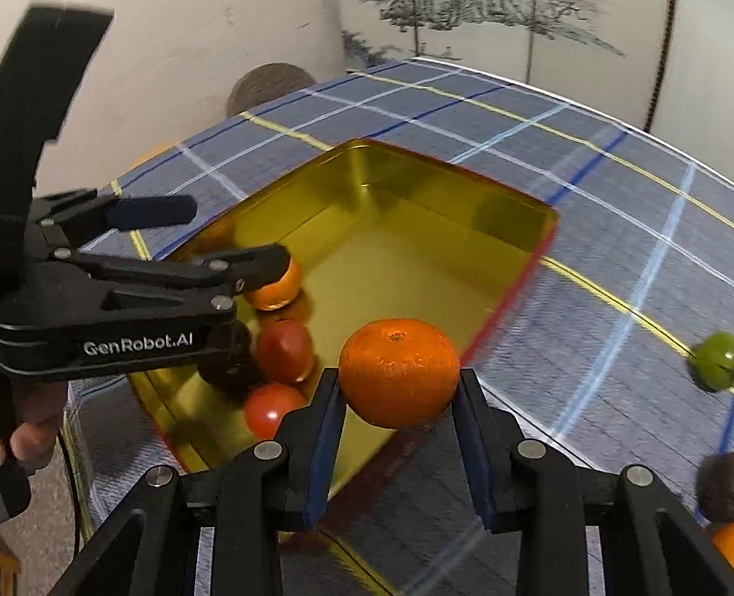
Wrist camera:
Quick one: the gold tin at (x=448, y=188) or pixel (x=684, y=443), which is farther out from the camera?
I think the gold tin at (x=448, y=188).
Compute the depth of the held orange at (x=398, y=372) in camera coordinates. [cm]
Estimated at 10 centimeters.
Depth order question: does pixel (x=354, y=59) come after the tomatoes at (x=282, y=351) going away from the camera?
yep
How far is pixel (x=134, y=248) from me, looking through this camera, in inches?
About 12 inches from the camera.
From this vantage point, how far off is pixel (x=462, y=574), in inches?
5 inches, roughly.
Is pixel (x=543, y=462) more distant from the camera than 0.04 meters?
yep
